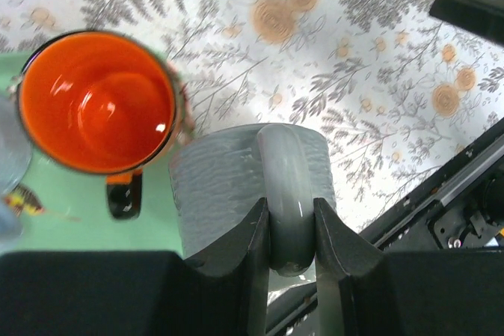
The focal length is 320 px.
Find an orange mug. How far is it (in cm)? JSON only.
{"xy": [101, 99], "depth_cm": 26.4}
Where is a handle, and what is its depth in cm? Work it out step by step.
Location: (286, 170)
Endpoints: (280, 124), (295, 275)
Apparent size = √((295 − 280)² + (275 − 124)²) = 152 px
Real size ≈ 6.1 cm
Depth = focal length × real size / apparent size = 320 × 6.1 / 152 = 12.8 cm
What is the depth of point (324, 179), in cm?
17.3
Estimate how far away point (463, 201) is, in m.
0.38
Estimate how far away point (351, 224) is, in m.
0.35
